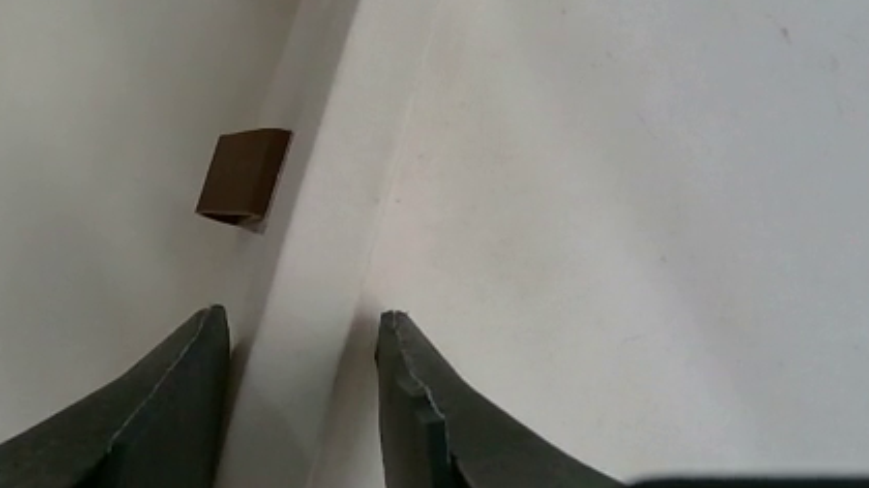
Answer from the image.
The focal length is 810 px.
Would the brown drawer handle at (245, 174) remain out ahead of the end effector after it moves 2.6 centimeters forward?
Yes.
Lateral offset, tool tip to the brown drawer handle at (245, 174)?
Left by 1.4 centimeters.
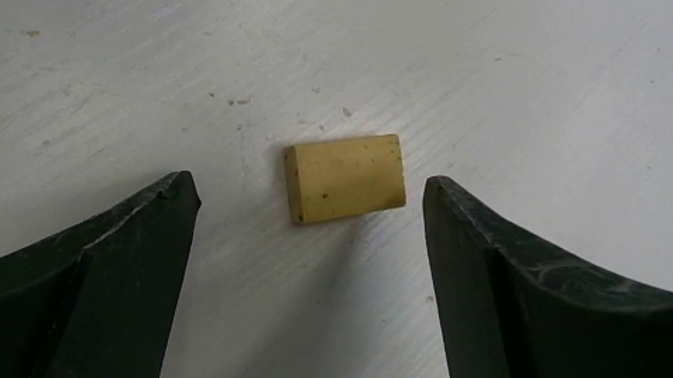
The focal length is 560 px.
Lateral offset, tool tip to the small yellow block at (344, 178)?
Right by 1.0 centimeters.
